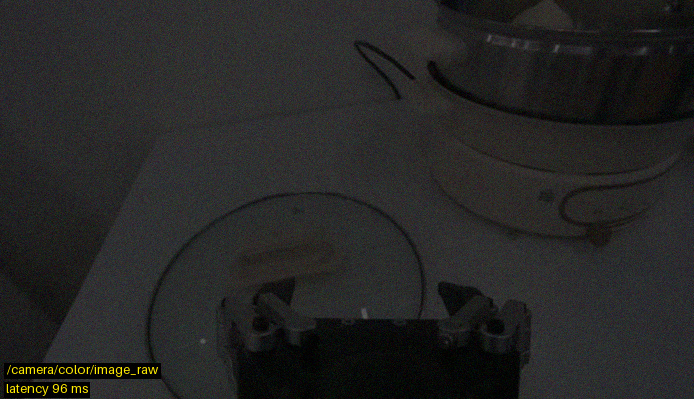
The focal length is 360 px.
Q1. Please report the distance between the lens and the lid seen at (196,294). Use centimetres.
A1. 36.3

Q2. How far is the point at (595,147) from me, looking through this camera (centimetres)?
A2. 31.8

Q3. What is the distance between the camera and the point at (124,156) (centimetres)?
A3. 64.7

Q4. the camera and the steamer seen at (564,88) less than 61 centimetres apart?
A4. Yes

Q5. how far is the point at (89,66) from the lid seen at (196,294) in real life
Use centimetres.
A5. 43.7

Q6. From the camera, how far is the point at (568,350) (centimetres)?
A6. 30.4

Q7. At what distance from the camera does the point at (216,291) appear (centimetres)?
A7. 36.4

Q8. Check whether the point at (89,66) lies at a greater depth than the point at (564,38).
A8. Yes

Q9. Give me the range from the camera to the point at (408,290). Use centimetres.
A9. 35.6

